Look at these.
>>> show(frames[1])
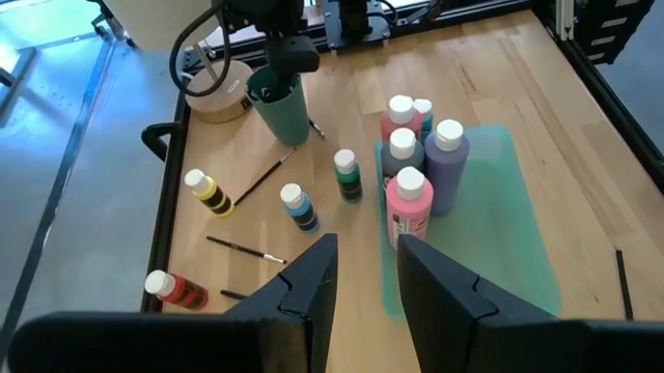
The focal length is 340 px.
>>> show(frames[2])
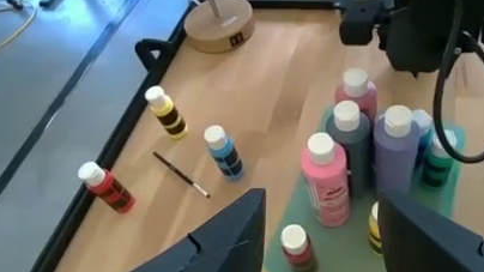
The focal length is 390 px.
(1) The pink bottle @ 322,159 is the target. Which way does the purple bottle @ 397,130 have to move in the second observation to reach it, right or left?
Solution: Left.
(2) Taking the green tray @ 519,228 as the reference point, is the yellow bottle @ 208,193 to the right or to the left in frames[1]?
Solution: Left.
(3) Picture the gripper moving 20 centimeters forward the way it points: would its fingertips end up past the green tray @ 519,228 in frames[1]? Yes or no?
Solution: No.
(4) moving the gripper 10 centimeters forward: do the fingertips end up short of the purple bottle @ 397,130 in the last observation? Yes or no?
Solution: Yes.
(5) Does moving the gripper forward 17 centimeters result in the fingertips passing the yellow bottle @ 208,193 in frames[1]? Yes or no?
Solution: No.
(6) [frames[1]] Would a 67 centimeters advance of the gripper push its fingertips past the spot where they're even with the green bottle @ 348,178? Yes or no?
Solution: Yes.
